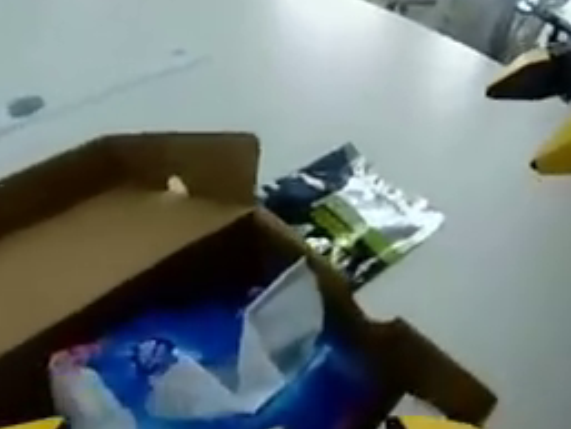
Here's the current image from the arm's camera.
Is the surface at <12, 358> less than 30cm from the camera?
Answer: Yes.
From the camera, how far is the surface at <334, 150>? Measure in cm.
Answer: Around 44.2cm.
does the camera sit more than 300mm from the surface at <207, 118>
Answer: Yes.
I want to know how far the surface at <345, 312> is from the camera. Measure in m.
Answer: Approximately 0.222m.
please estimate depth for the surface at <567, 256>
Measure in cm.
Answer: 39.4cm from the camera.
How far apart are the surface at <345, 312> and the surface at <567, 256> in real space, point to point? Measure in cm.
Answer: Best guess: 30.0cm.
